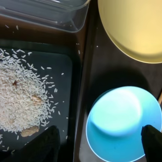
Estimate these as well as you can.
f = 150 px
In gripper-forward terms, how far away is the rice at 4,99 from the tips (centimetres)?

10.2 centimetres

Is the rice at 4,99 positioned to the left or right of the gripper in this frame?

left

